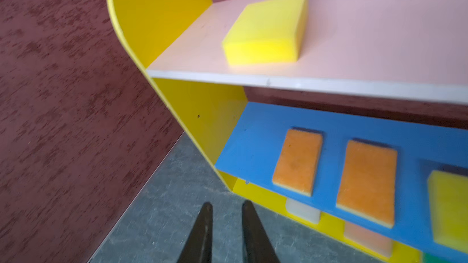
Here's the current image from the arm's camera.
Looking across the image horizontally, which side of the blue board at [430, 148] are the gripper fingers on? left
Does the yellow sponge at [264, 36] lie more than 7 cm away from the gripper's fingertips in a direct line? Reply YES or NO. YES
Against the yellow sponge, is the blue board at [430, 148] down or up in the picture? down
How does the yellow sponge compare with the blue board at [430, 148] in distance from the camera? Answer farther or closer. closer
